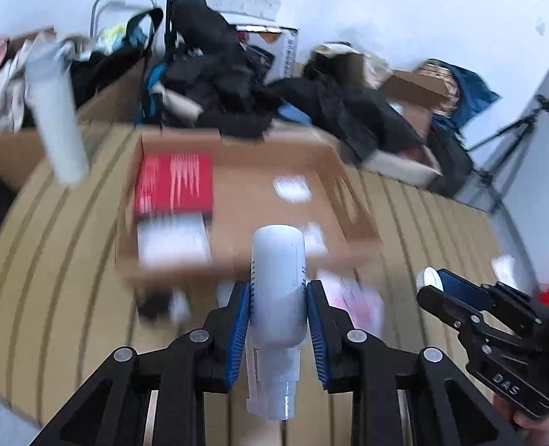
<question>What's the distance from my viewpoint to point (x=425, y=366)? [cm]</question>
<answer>That's 5.9 cm.</answer>
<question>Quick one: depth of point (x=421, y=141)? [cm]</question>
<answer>Its depth is about 48.1 cm.</answer>
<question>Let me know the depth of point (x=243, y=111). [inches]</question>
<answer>20.2 in.</answer>
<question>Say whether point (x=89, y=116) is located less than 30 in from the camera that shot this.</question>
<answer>yes</answer>
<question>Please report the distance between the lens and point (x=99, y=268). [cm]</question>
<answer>26.5 cm from the camera.</answer>
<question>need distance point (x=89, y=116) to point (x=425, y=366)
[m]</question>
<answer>Around 0.667 m, point to point.</answer>
